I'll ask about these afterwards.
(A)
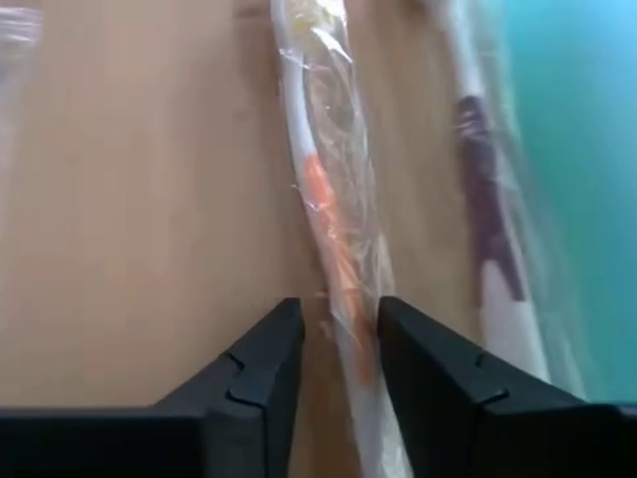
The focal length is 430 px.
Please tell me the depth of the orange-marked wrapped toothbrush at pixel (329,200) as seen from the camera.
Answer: 100 mm, roughly.
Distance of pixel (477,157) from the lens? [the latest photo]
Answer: Maybe 110 mm.
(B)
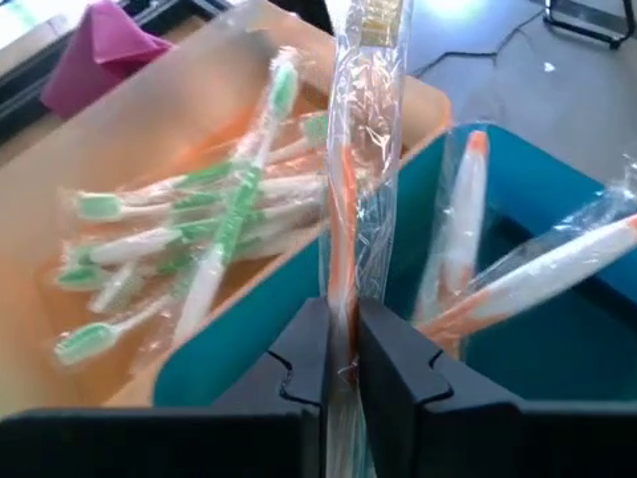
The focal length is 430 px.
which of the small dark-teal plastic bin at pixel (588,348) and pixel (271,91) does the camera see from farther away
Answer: Farther: pixel (271,91)
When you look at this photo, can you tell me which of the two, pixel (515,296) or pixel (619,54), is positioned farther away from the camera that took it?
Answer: Pixel (619,54) is the farther one.
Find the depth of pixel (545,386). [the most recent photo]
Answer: It's 184 mm away.
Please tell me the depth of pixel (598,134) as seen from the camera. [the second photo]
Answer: Depth: 1225 mm.
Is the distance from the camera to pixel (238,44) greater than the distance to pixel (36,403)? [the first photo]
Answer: Yes
